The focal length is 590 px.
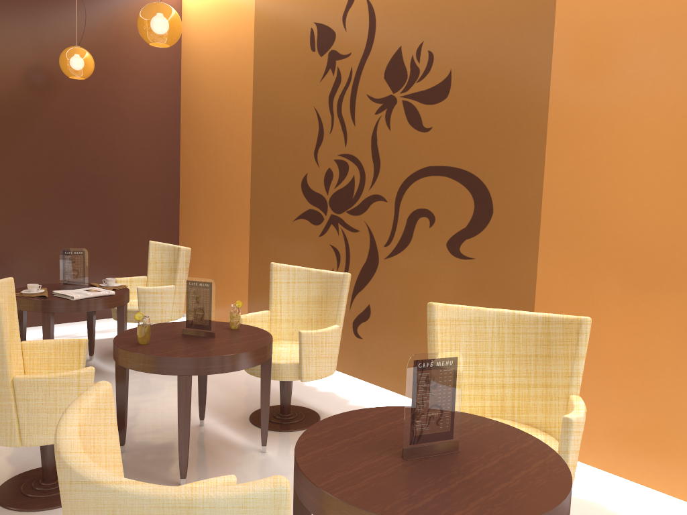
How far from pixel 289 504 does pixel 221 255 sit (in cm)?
533

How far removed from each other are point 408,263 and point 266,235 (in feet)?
5.91

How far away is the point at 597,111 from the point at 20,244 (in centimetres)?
524

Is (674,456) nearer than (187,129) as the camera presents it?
Yes

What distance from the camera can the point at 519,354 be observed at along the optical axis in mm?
2855

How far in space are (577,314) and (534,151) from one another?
96 centimetres

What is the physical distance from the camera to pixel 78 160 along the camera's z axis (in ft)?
19.9

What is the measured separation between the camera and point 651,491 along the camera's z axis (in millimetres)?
3100

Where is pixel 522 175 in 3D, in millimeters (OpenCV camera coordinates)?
(1050, -481, 3480)

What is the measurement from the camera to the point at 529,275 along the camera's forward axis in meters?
3.47

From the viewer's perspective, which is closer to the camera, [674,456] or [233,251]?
[674,456]

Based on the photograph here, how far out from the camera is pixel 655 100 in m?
2.91

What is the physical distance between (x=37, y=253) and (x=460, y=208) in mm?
4322

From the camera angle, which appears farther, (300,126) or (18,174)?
(18,174)

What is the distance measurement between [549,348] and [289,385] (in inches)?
72.3

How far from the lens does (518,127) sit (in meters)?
3.49

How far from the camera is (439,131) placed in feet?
12.9

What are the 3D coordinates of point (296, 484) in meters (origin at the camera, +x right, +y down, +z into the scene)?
(-0.15, 0.70, 1.83)

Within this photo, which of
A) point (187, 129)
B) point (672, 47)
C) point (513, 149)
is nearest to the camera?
point (672, 47)

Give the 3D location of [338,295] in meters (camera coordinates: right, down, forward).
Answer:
(-0.03, 0.26, 4.01)

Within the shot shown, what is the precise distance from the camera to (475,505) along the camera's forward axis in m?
1.61

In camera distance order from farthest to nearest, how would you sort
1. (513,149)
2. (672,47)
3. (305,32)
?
(305,32) → (513,149) → (672,47)

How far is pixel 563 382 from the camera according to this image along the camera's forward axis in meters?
2.67
